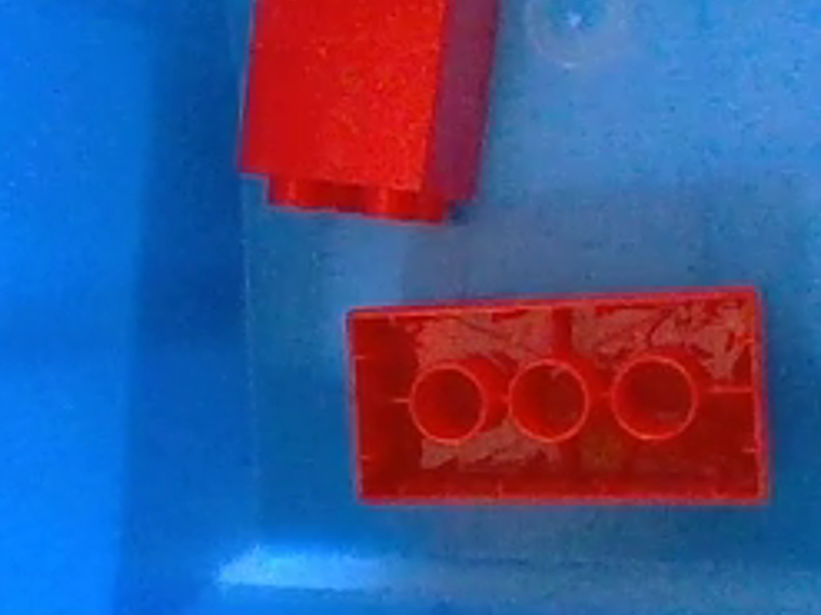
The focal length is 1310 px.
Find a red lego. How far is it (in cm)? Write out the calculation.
Location: (370, 58)
Endpoints: (249, 60), (487, 86)
Apparent span = sqrt((487 - 249)^2 + (86 - 60)^2) = 239 px
Physical span ≈ 4.0 cm
Distance = focal length * physical span / apparent span = 1310 * 4.0 / 239 = 21.9 cm
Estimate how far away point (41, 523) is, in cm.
17.8
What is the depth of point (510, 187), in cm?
22.6
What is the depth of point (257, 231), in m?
0.24
